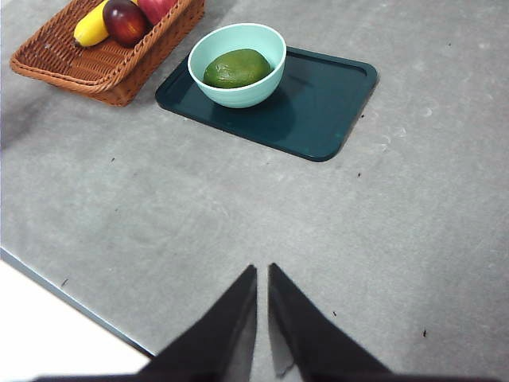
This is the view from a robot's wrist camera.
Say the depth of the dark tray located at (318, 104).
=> 44.4 cm
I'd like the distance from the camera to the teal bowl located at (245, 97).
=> 41.6 cm
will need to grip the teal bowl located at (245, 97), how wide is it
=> 11.5 cm
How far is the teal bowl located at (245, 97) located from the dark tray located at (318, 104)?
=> 9.4 cm
